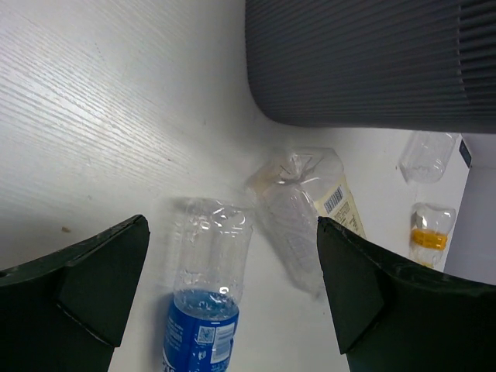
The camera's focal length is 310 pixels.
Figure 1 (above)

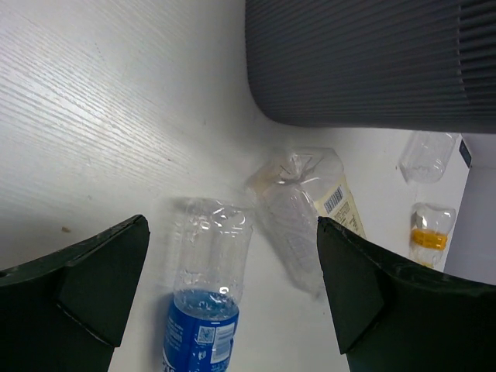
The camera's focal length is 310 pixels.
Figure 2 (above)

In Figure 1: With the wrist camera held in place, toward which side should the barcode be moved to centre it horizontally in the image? left
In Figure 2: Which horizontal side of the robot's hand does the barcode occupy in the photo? right
